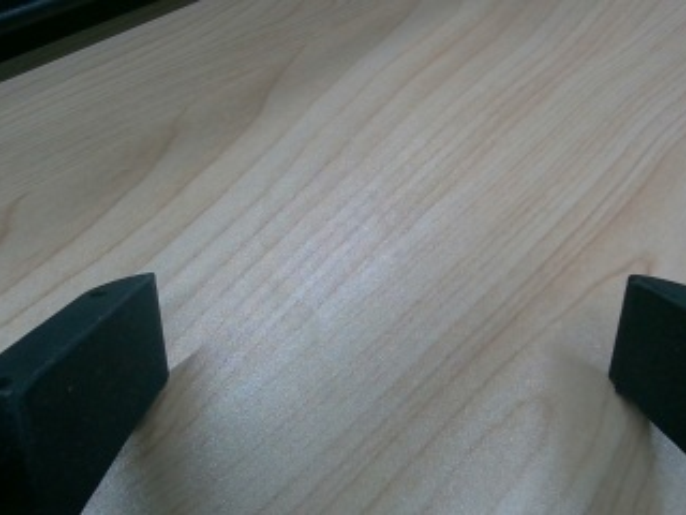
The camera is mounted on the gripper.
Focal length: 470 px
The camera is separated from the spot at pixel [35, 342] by 2.1 in.
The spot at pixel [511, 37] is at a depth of 5.5 in.
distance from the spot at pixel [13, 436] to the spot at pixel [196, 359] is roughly 1.3 in
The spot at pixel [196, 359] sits 3.1 in from the camera.
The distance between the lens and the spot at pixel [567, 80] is 5.0 in.
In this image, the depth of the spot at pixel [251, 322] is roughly 3.2 in.
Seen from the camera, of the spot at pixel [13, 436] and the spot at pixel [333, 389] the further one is the spot at pixel [333, 389].
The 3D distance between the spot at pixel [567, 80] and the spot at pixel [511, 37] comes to 1.0 in.
